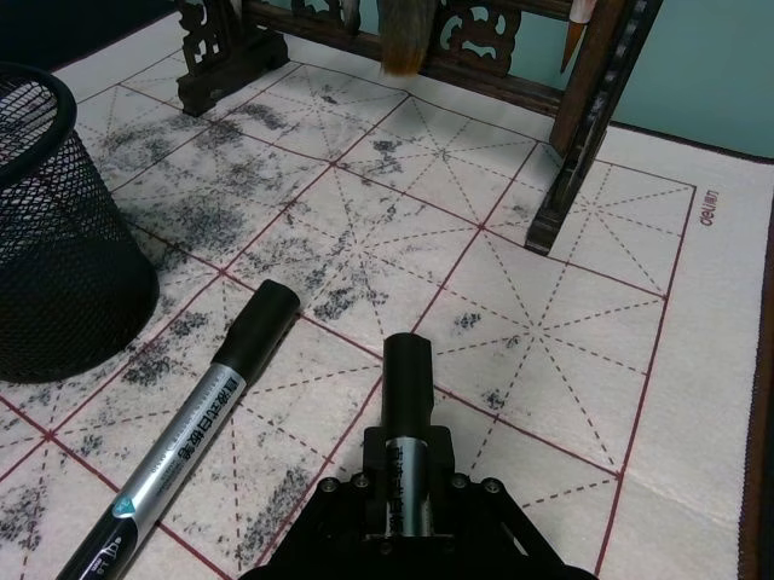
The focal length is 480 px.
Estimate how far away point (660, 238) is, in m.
0.263
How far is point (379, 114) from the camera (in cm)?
33.8
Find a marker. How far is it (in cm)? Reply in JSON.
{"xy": [103, 555], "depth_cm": 15.2}
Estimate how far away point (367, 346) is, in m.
0.219
